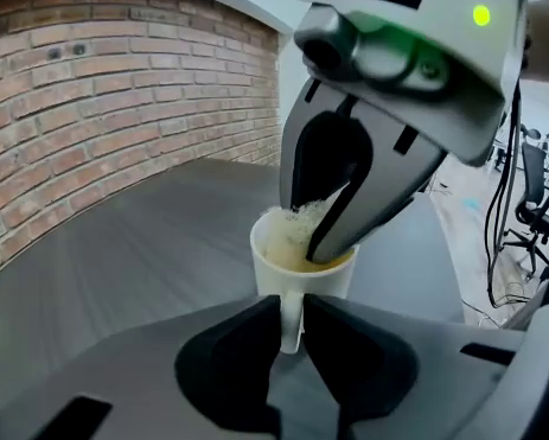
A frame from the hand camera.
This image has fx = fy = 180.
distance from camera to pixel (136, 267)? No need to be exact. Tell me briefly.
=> Depth: 10 inches.
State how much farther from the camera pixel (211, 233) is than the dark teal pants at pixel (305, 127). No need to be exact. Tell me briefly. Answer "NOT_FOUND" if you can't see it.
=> NOT_FOUND
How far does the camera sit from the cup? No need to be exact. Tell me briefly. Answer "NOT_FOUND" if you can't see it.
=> It's 5 inches away.
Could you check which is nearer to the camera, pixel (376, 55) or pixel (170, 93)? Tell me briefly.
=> Should be pixel (376, 55).
